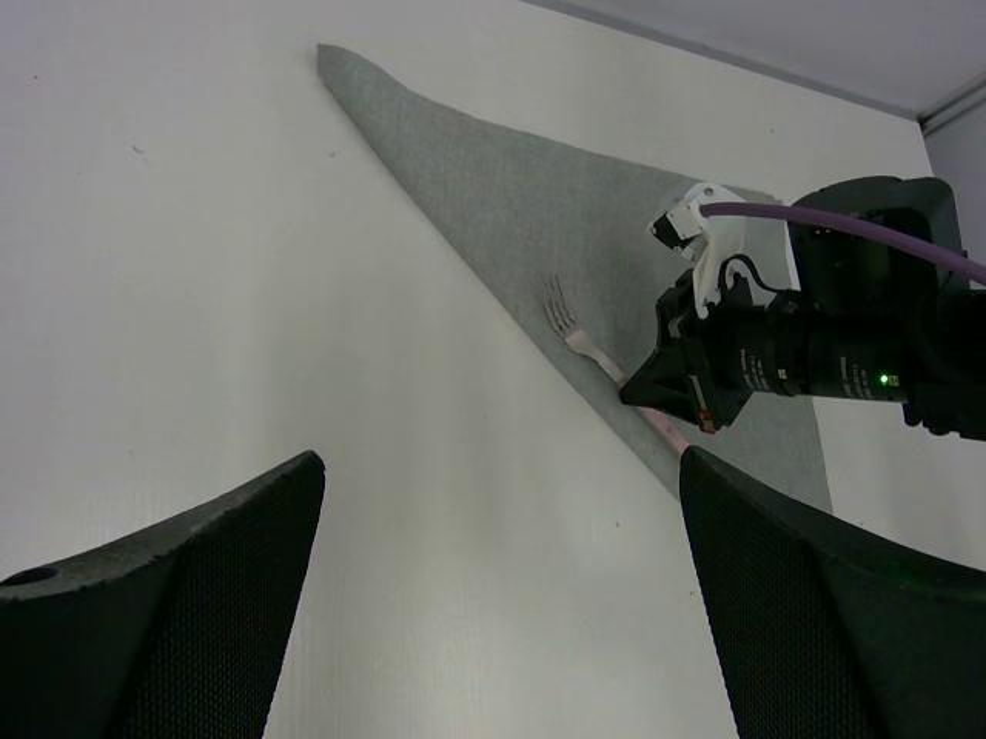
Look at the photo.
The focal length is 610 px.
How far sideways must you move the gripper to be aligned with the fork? That's 0.053 m right.
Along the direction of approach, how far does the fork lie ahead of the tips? Still 0.270 m.
